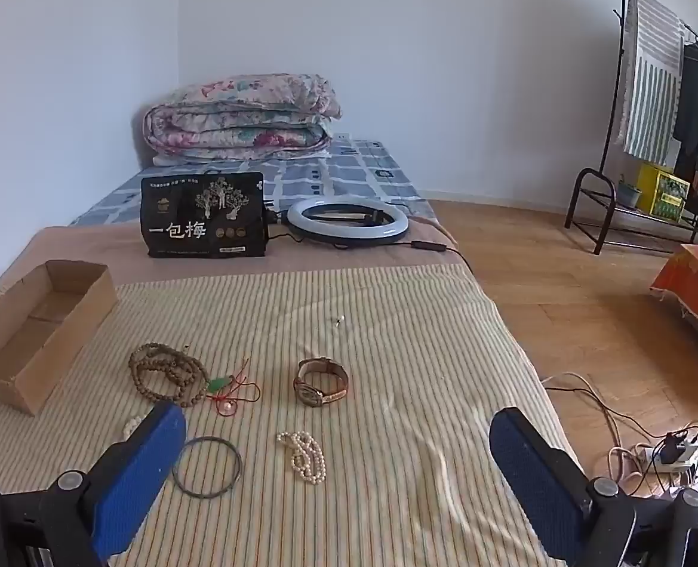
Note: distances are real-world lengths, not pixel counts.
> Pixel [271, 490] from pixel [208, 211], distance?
My estimate is 48.4 cm.
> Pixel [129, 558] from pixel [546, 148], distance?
My estimate is 232.6 cm.
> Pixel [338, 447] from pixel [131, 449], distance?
My estimate is 29.2 cm.
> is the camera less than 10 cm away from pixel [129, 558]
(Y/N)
N
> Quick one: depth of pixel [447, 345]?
Its depth is about 46.9 cm.
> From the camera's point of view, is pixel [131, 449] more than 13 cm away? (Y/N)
N
